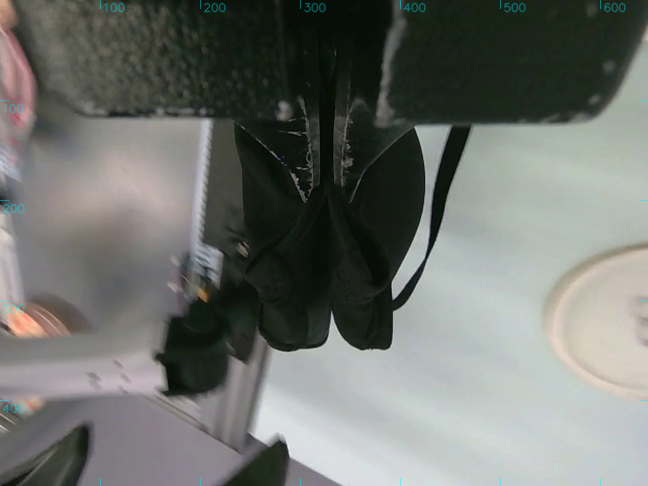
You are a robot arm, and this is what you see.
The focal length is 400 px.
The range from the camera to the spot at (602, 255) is thirteen inches.
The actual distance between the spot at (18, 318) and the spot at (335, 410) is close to twenty-four inches.
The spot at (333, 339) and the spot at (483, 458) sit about nine inches from each other.
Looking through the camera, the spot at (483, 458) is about nineteen inches away.
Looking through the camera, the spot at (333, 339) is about twenty inches away.
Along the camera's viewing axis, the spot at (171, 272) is twenty-two inches out.
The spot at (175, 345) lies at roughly fifteen inches from the camera.
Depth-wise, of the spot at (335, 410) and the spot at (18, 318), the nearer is the spot at (335, 410).
